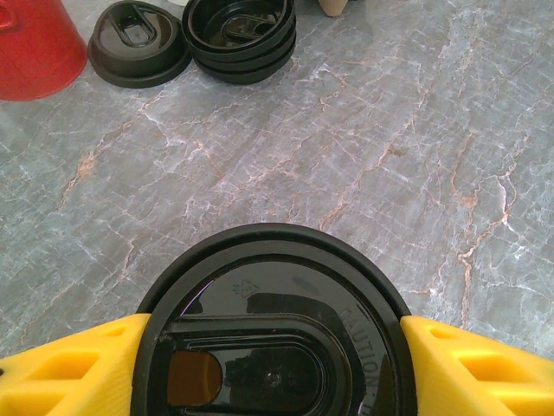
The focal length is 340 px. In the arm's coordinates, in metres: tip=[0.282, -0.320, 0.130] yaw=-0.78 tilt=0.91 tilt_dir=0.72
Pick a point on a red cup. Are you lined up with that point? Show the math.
Red cup: at (30, 43)
Going straight down, the gripper lands at: (277, 334)
Gap right in the image ~ -0.170 m
Gap up in the image ~ 0.202 m
Image right, in the arm's axes = (cos(yaw), sin(yaw)) = (cos(-0.78), sin(-0.78)) = (0.711, -0.703)
Image up, in the arm's axes = (-sin(yaw), cos(yaw)) = (0.703, 0.711)
Move = gap right * image right + gap up * image up = -0.170 * (0.711, -0.703) + 0.202 * (0.703, 0.711) = (0.021, 0.263) m
New position = tip + move = (0.282, -0.320) + (0.021, 0.263) = (0.303, -0.057) m
Length of the move = sqrt(0.021**2 + 0.263**2) = 0.264 m
Lined up (within 0.02 m)? 0.264 >= 0.02, so no
